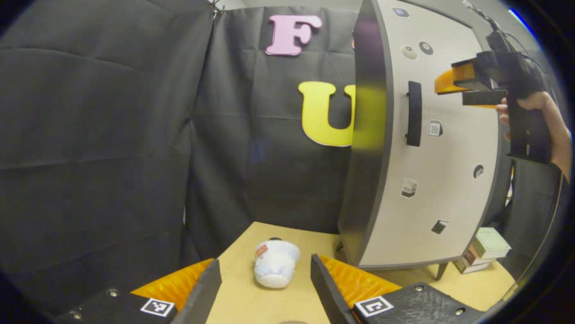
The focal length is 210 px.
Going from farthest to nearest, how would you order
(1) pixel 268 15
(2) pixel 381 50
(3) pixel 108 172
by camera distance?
(1) pixel 268 15 > (3) pixel 108 172 > (2) pixel 381 50

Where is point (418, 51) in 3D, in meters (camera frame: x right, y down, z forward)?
(0.315, -0.284, 0.333)

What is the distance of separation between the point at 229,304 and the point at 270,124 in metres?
0.77

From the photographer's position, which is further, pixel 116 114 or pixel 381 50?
pixel 116 114

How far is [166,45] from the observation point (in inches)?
24.78

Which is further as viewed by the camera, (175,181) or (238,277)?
(175,181)

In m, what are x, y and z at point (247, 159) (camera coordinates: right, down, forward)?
(-0.176, -0.013, 0.894)

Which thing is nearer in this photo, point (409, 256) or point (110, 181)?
point (409, 256)

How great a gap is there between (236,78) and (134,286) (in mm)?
1215

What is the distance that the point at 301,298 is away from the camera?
1.436ft

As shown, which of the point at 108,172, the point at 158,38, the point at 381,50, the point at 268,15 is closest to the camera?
the point at 381,50

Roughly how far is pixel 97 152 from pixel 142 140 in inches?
7.77

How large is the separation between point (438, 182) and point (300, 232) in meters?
0.65

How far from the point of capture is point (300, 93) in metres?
0.85

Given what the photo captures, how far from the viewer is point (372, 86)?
0.47m

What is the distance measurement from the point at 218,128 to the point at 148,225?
0.58 metres

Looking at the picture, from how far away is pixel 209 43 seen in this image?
862 mm

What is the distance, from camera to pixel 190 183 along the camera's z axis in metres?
0.93

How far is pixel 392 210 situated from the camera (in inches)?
15.35

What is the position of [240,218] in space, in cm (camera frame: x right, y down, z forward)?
(-22.5, 31.3, 93.9)

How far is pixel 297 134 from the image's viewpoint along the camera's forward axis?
856mm

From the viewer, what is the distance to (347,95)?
82.7 centimetres

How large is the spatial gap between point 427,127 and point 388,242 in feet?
0.98
